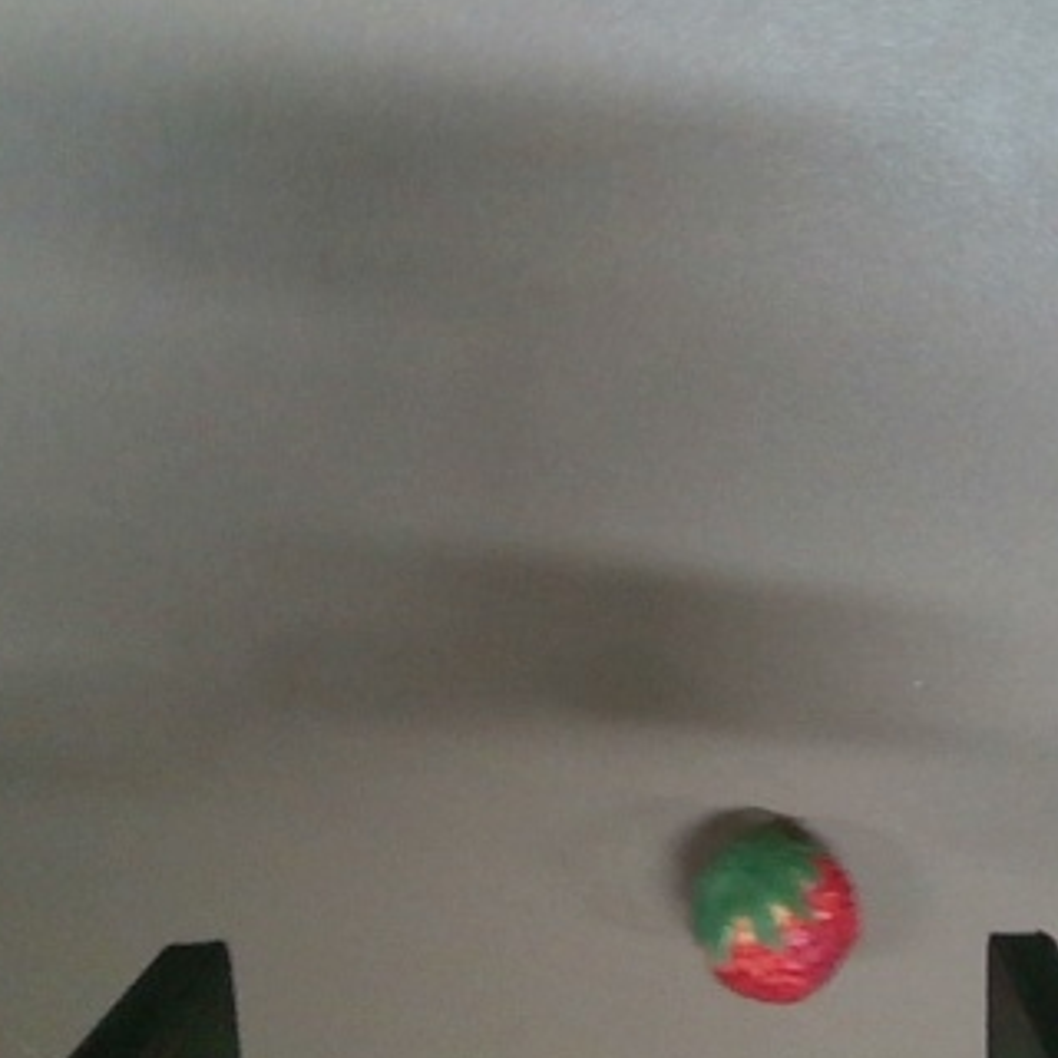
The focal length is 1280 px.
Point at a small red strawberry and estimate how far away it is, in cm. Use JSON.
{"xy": [775, 910], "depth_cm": 23.5}
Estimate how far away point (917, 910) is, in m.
0.261
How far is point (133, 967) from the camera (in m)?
0.271
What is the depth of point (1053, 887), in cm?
25.8
